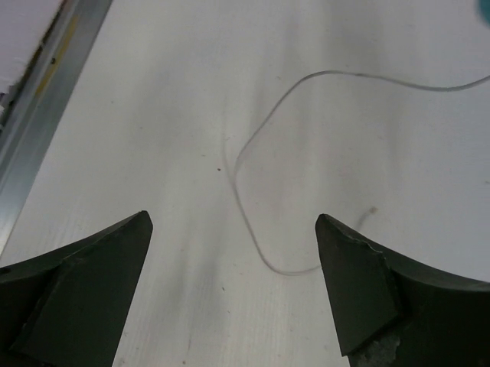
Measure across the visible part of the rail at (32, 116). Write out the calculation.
Actual span ~ 4.5 cm
Edges: (8, 106), (56, 127)
Apparent span = sqrt((56 - 8)**2 + (127 - 106)**2) = 52 px
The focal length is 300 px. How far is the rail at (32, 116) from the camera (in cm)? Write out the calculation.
Distance = focal length * actual span / apparent span = 300 * 4.5 / 52 = 26.0 cm
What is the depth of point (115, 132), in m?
0.284
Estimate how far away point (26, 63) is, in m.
0.277
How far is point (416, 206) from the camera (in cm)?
36.5
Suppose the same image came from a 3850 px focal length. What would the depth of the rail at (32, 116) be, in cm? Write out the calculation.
Distance = focal length * actual span / apparent span = 3850 * 4.5 / 52 = 333.2 cm
